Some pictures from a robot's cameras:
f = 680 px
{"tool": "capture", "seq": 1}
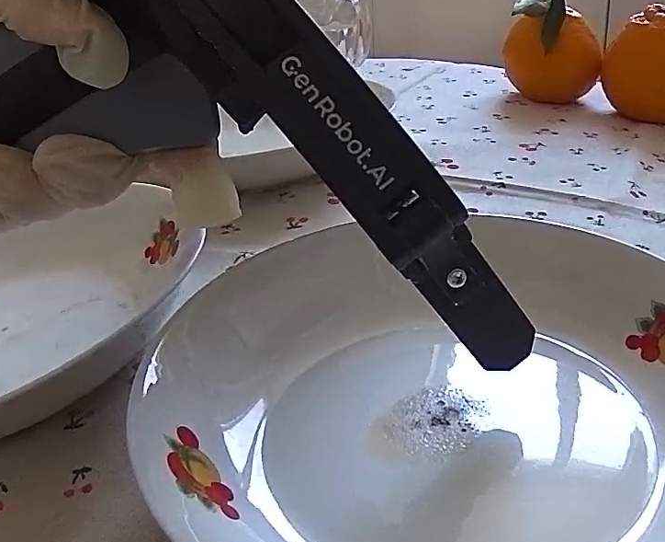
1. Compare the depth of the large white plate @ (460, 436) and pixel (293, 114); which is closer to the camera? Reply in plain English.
Closer: pixel (293, 114)
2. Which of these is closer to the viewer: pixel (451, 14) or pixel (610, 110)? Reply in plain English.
Going with pixel (610, 110).
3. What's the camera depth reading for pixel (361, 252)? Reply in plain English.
Roughly 21.7 cm from the viewpoint.
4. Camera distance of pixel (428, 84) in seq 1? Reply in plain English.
Approximately 57.1 cm.
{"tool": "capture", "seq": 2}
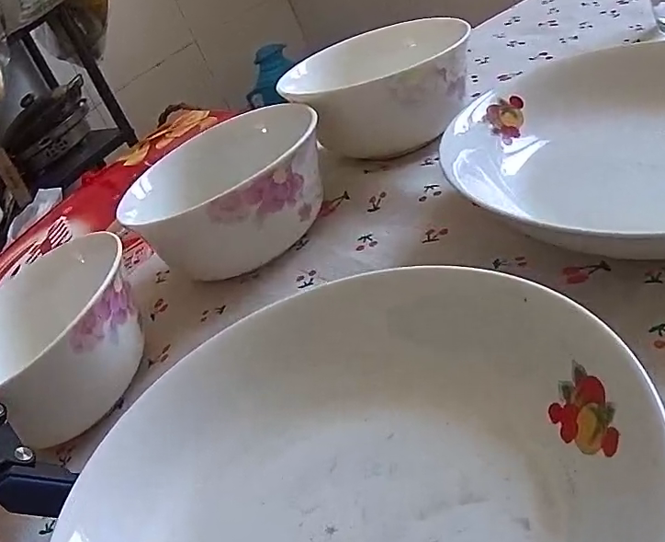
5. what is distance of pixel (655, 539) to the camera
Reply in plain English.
Close to 11.9 cm.
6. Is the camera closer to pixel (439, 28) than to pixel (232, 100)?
Yep
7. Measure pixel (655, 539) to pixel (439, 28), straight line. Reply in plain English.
Somewhere around 33.8 cm.
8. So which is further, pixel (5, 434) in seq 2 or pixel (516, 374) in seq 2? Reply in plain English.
That's pixel (5, 434) in seq 2.
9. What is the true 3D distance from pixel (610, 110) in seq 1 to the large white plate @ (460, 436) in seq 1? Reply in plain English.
They're about 41.4 cm apart.
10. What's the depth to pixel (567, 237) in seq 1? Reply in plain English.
20.9 cm, roughly.
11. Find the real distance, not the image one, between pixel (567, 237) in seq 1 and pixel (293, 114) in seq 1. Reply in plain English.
I'd say 10.9 cm.
